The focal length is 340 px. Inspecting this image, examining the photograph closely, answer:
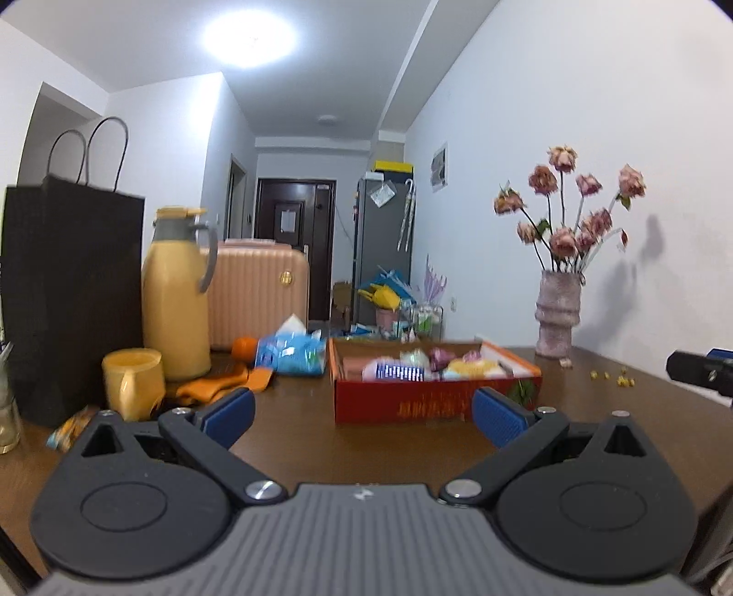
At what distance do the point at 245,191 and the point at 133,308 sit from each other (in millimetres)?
4231

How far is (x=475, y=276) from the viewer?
1.910 m

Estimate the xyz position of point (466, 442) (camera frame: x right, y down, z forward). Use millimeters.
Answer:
(132, 179, 410)

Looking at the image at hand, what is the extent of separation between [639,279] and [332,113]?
3847 millimetres

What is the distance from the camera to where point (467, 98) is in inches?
75.53

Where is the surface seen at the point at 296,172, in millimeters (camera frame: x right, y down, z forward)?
(-1029, -2002, 4784)

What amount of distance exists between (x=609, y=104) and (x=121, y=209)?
1.316 m

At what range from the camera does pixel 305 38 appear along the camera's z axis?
6.757 feet

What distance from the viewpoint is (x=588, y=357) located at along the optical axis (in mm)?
830

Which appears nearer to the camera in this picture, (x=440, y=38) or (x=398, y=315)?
(x=440, y=38)

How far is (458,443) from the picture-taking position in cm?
40.9

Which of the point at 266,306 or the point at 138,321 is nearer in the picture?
the point at 138,321

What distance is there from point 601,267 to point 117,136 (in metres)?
3.837

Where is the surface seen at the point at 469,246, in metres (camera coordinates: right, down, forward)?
(0.638, -0.363, 2.003)

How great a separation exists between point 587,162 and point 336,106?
10.734ft

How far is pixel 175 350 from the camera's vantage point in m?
0.538

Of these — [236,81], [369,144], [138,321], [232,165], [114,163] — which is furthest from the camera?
[369,144]

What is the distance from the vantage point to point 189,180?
2.572 meters

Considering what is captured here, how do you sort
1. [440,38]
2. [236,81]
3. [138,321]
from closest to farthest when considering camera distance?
[138,321] < [440,38] < [236,81]

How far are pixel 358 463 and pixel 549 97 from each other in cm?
146.8

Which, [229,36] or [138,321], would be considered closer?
[138,321]

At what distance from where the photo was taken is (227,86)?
2.729m

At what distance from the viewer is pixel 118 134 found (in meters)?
2.378
